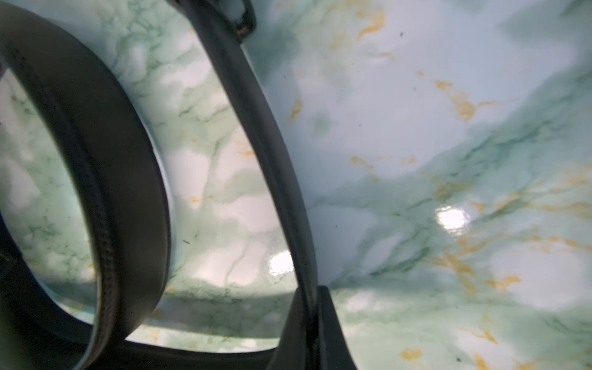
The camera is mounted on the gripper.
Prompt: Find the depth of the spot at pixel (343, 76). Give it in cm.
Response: approximately 8.0 centimeters

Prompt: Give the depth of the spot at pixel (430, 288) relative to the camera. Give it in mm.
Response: approximately 92 millimeters

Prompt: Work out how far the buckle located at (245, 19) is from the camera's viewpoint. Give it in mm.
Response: approximately 81 millimeters

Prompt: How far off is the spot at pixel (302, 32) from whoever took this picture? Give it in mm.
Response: approximately 79 millimeters

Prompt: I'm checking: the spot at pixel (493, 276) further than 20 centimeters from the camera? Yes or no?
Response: no

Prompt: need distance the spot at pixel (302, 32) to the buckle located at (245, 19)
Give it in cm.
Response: approximately 2.3 centimeters

